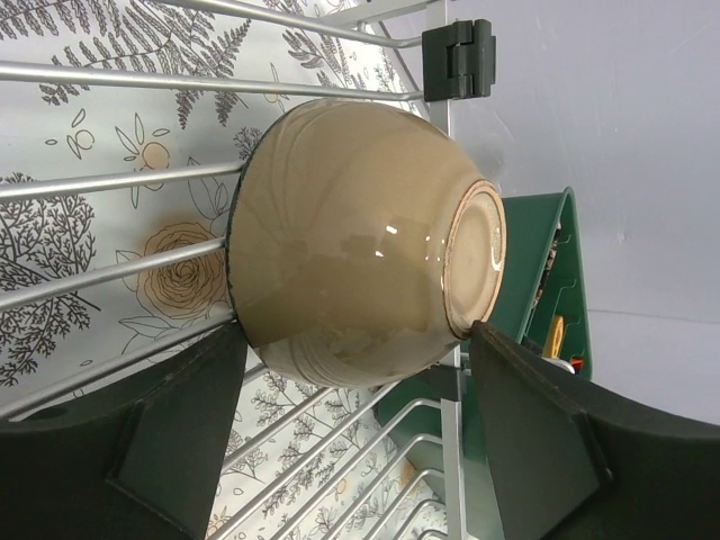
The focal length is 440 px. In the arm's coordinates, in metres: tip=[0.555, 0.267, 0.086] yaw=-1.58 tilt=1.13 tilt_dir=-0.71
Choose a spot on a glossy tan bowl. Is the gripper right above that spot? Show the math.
Glossy tan bowl: at (366, 231)
Spot straight below the gripper: (356, 331)
Error right in the image ~ -0.023 m, after correcting for the viewing angle (in raw pixels, the point is right of the landing spot)
Error up in the image ~ 0.034 m
Image right, in the arm's axes = (cos(yaw), sin(yaw)) = (cos(-1.58), sin(-1.58)) = (-0.009, -1.000)
Image up, in the arm's axes = (-sin(yaw), cos(yaw)) = (1.000, -0.009)
Move = error right * image right + error up * image up = -0.023 * (-0.009, -1.000) + 0.034 * (1.000, -0.009) = (0.034, 0.023) m
Goal = tip + move = (0.555, 0.267) + (0.034, 0.023) = (0.589, 0.290) m
Length of the move = sqrt(0.034**2 + 0.023**2) = 0.041 m
Lined up (within 0.02 m)? 0.041 >= 0.02, so no
